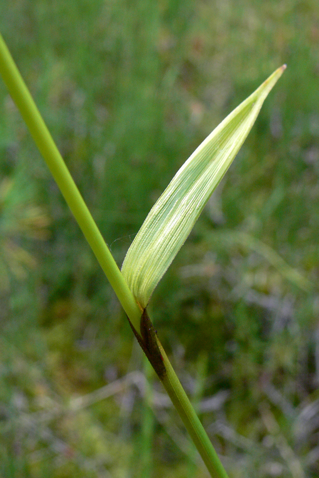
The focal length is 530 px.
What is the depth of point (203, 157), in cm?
6.3
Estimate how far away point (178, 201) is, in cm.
6.3
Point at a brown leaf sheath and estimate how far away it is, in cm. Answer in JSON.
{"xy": [149, 343], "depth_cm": 6.0}
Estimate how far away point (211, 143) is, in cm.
6.4
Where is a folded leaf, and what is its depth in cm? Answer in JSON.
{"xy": [189, 197], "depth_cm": 6.2}
